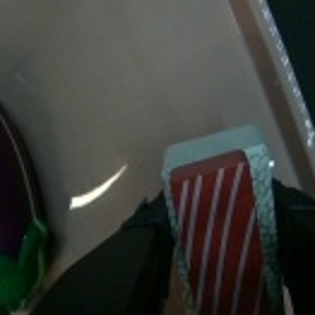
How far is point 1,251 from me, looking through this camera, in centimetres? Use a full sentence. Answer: The camera sees point 1,251 at a depth of 15.6 centimetres.
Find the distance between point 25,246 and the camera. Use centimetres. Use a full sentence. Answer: The camera sees point 25,246 at a depth of 15.9 centimetres.
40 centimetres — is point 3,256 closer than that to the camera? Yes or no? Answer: yes
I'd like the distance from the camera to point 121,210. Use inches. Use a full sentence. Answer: The z-distance from the camera to point 121,210 is 6.8 inches.
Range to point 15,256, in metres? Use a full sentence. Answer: Point 15,256 lies at roughly 0.158 metres from the camera.
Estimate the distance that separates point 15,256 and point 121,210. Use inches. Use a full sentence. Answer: distance from point 15,256 to point 121,210 is roughly 1.7 inches
